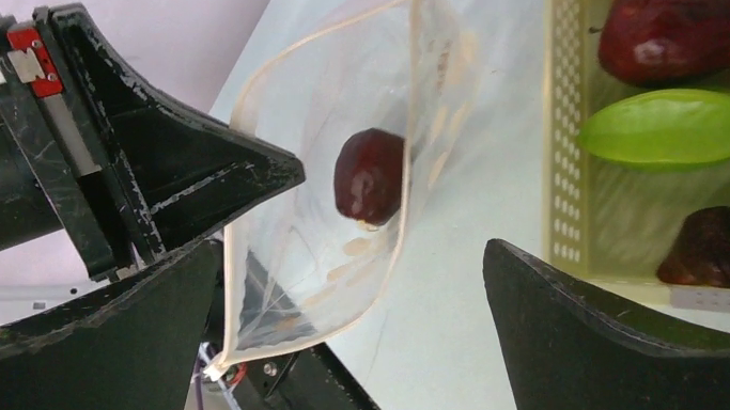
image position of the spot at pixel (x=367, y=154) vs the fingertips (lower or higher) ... higher
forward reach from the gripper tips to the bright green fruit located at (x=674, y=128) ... 12.9 cm
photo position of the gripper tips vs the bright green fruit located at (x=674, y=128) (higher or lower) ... lower
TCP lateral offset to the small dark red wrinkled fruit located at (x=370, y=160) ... 1.7 cm right
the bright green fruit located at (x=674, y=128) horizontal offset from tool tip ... 20.0 cm right
